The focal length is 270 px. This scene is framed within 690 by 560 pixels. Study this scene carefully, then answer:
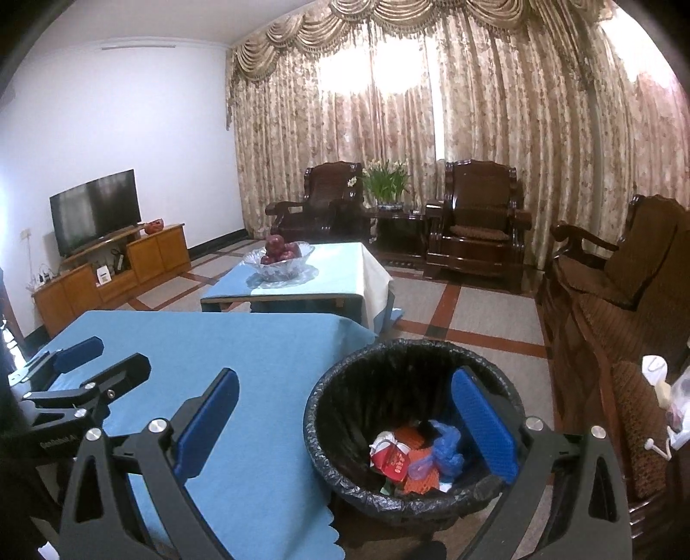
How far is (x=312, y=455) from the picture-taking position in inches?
11.65

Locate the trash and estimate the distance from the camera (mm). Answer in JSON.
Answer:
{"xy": [414, 456], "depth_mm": 467}

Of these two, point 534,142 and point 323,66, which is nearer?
point 534,142

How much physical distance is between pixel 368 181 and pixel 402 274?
2.911 feet

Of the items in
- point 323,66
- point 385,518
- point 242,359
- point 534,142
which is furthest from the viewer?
point 323,66

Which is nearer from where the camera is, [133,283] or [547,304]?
[547,304]

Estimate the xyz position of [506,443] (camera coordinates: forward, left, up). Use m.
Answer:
(0.066, -0.054, -0.050)

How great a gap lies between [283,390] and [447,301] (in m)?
1.51

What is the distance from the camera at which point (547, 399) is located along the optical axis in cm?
82.6

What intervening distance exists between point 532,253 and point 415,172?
1.49m

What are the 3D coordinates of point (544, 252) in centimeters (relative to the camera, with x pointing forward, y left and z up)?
(209.3, -200.1, 41.1)

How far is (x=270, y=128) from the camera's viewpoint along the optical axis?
3.08m

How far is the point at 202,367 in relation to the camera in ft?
1.66

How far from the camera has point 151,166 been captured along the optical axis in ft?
7.72

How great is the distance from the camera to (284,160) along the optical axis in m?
3.21

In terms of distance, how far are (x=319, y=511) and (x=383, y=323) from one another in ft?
3.74

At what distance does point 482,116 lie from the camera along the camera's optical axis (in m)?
1.90

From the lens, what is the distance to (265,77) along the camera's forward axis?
2.72 meters
